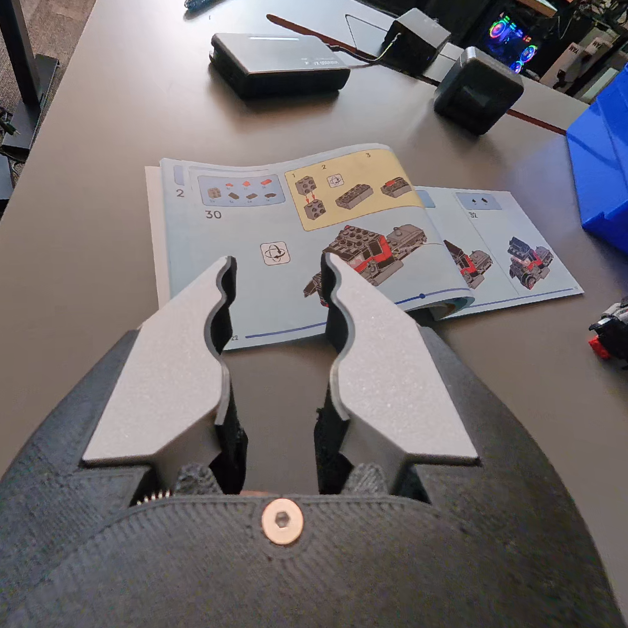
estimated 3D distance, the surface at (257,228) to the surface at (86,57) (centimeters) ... 18
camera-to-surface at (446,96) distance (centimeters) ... 39
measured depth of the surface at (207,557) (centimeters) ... 5
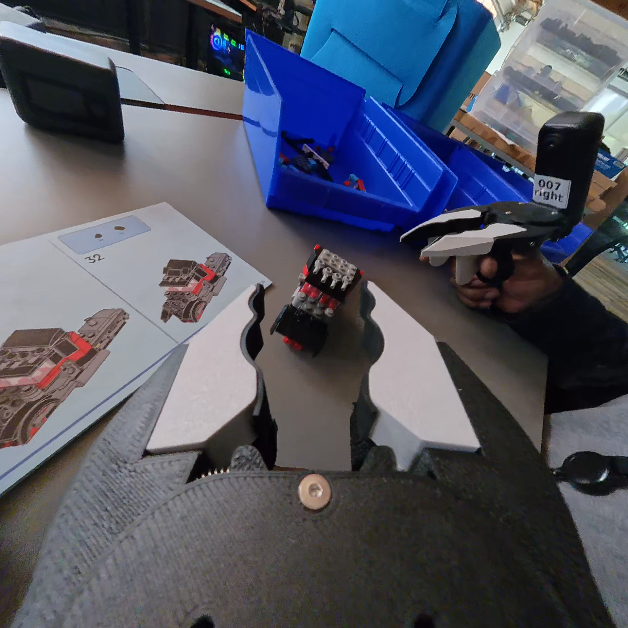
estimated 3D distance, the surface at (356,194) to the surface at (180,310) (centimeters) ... 23
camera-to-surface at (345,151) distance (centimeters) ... 50
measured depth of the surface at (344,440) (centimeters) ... 17
